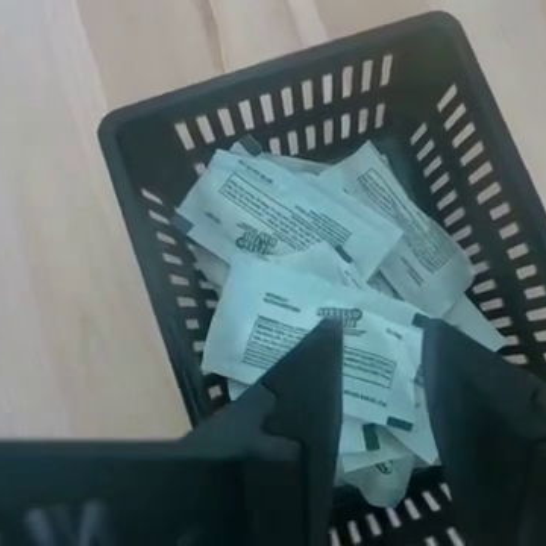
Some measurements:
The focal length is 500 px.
The forward offset of the black slatted bin near 387,85 from the gripper's fingertips along the tool axis is 8.7 cm.
Centering the tool tip on the black slatted bin near 387,85 calls for a sideways translation of 0.9 cm right.
